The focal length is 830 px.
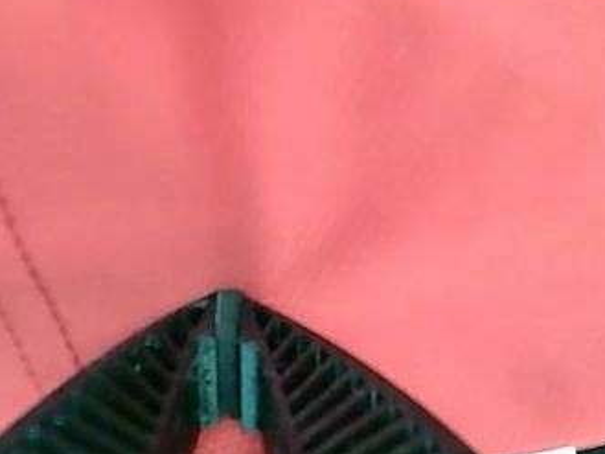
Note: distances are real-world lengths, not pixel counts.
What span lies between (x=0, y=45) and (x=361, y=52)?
0.174 ft

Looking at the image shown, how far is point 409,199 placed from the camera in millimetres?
137

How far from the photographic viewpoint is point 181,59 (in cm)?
12.4

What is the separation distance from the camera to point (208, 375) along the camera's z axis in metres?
0.122

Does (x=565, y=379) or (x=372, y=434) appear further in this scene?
(x=565, y=379)

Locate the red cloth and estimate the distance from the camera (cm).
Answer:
[341, 109], 13.0 cm

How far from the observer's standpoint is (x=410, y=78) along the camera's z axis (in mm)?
130

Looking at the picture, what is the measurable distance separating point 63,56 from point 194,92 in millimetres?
19

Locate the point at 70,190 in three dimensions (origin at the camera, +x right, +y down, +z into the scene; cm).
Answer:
(-3.5, -0.6, 12.7)

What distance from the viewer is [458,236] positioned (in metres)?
0.141

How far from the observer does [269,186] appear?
5.16 inches

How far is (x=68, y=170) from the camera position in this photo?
0.126m

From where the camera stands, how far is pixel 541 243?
14.4 centimetres

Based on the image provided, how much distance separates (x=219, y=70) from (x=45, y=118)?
2.7cm

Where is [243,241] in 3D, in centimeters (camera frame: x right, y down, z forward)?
(-0.9, 0.2, 13.3)
